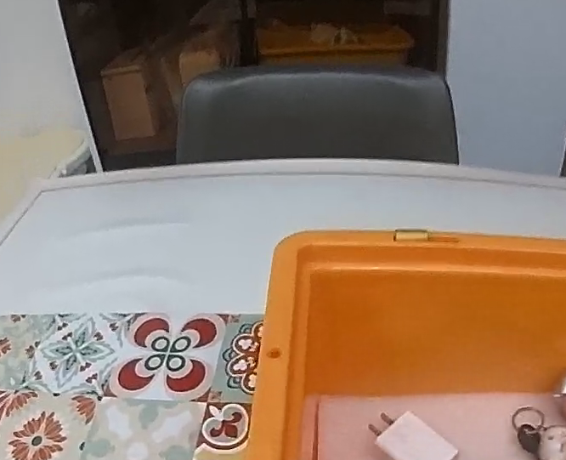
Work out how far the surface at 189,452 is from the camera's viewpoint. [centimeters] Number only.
34.8
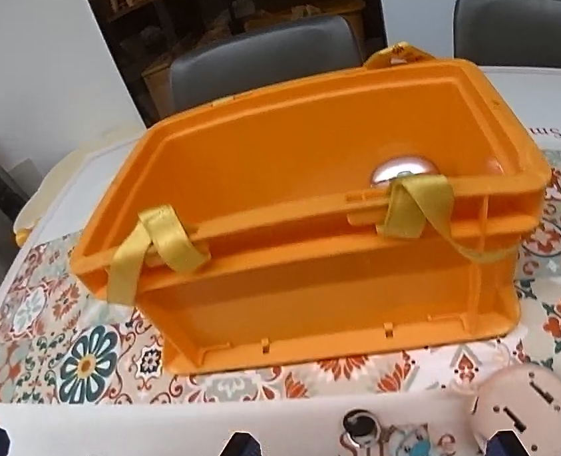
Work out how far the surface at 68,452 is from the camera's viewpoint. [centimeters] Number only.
31.5
